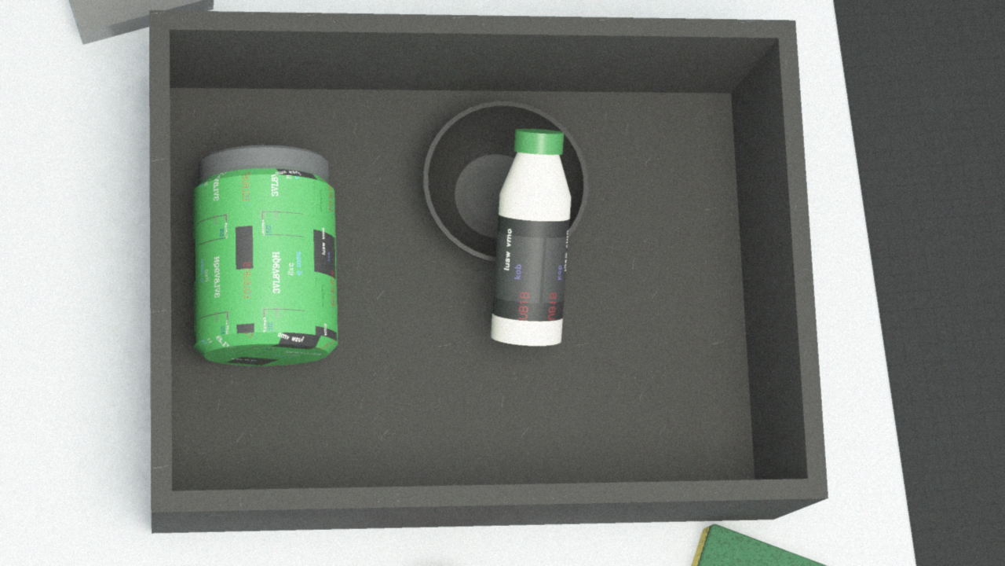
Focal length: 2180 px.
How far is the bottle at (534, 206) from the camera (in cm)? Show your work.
Physical span ≈ 13.3 cm
Endpoints: (525, 345), (539, 130)
Apparent span = sqrt((539 - 525)^2 + (345 - 130)^2) = 215 px
Distance from the camera = focal length * physical span / apparent span = 2180 * 13.3 / 215 = 134.9 cm
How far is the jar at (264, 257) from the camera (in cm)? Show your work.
Physical span ≈ 13.7 cm
Endpoints: (262, 145), (266, 364)
Apparent span = sqrt((266 - 262)^2 + (364 - 145)^2) = 219 px
Distance from the camera = focal length * physical span / apparent span = 2180 * 13.7 / 219 = 136.4 cm
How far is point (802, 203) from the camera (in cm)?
134.1
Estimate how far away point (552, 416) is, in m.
1.409
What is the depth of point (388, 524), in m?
1.358
